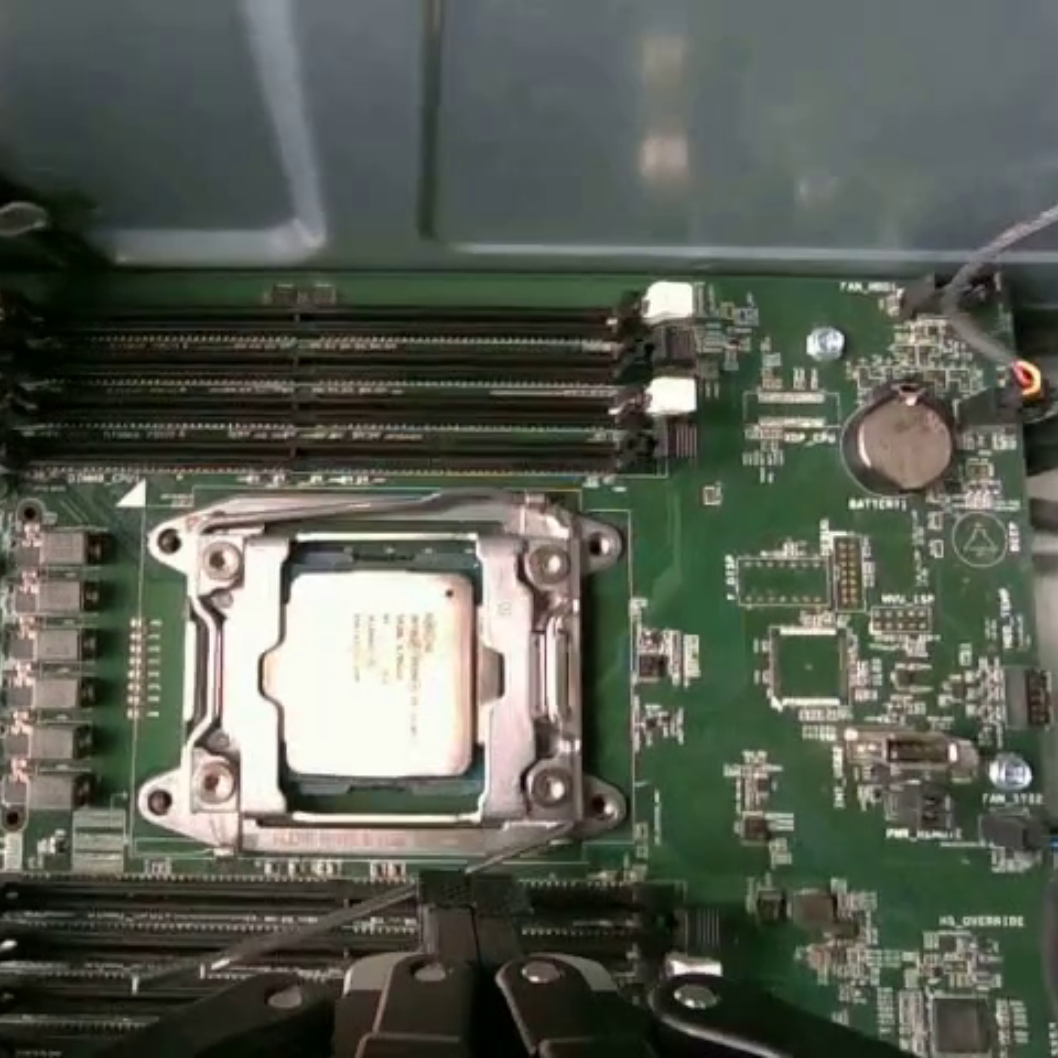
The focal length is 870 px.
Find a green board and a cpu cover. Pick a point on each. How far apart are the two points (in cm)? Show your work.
Green board: at (803, 664), depth ≈ 18.8 cm
Cpu cover: at (386, 536), depth ≈ 18.8 cm
Difference in the image plane ≈ 9.4 cm
Depth difference = 18.8 - 18.8 = 0.0 cm
Straight-line distance = √(difference in the image plane² + depth difference²) = √(9.4² + 0.0²) = 9.4 cm
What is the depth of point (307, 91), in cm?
13.8
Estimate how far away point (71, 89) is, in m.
0.144
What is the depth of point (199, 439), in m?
0.193
